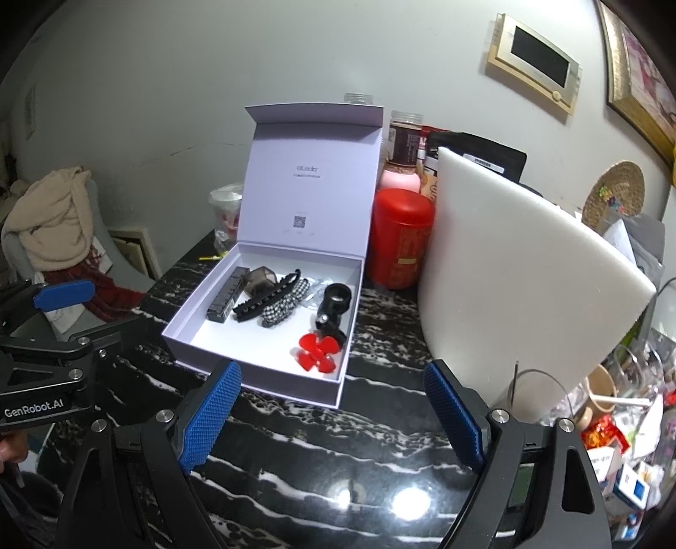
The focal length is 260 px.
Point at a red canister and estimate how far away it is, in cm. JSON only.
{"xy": [402, 220], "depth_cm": 35.4}
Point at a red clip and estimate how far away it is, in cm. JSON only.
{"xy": [315, 351], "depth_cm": 30.0}
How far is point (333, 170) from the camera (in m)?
0.383
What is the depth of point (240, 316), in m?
0.354
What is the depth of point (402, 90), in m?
0.405
